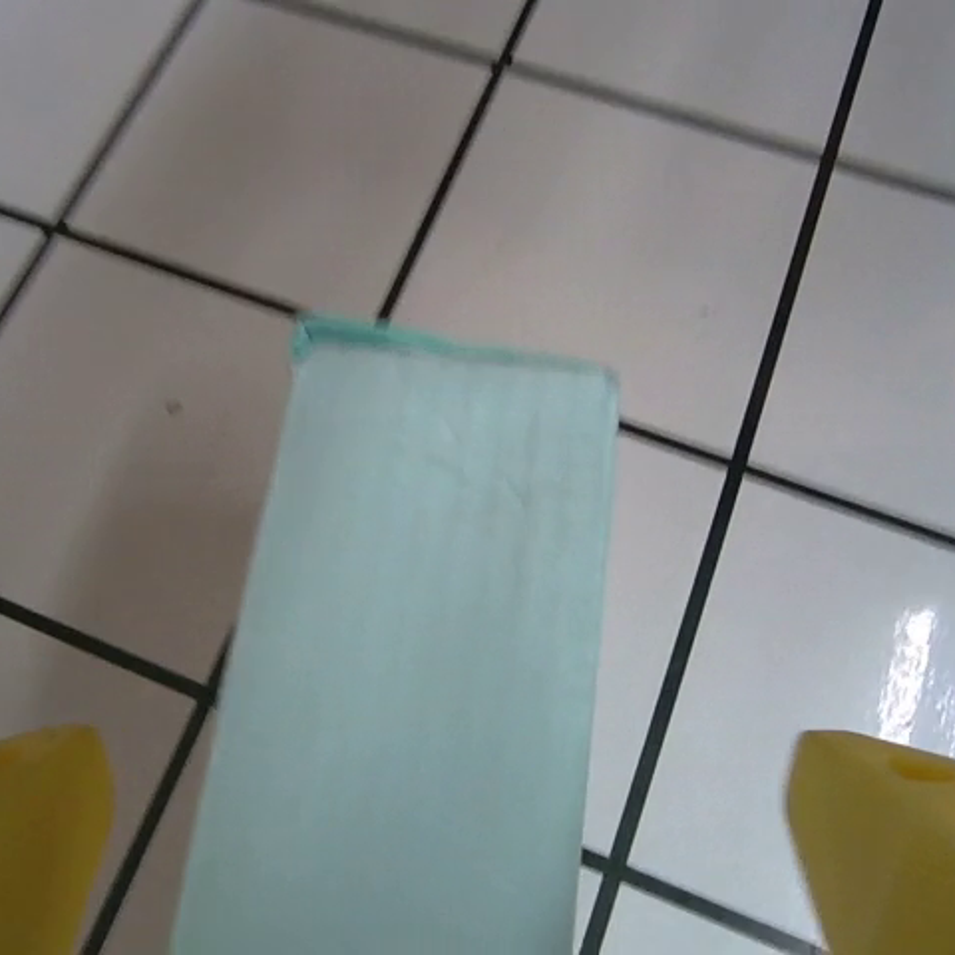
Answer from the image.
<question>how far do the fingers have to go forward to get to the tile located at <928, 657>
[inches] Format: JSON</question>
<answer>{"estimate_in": 3.0}</answer>
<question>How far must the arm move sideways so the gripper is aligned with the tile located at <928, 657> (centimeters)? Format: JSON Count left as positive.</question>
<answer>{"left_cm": -11.3}</answer>
